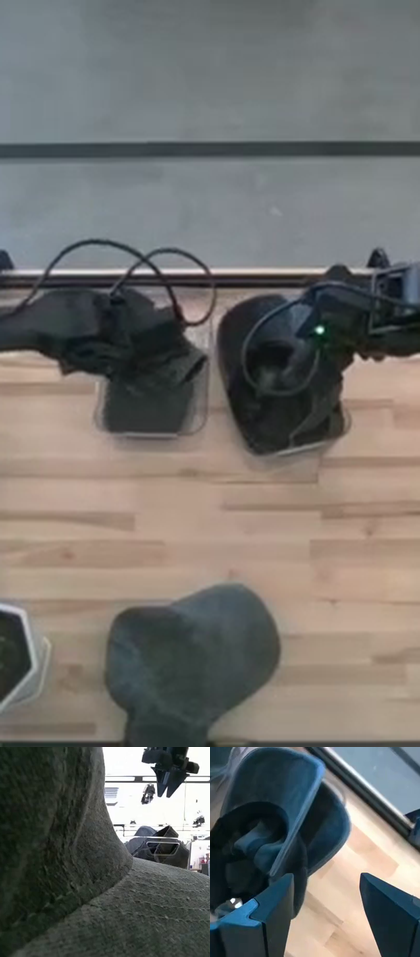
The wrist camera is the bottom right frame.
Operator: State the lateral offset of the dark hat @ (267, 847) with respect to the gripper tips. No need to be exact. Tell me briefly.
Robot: Approximately 0.07 m left.
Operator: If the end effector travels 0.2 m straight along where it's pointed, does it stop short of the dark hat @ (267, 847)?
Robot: no
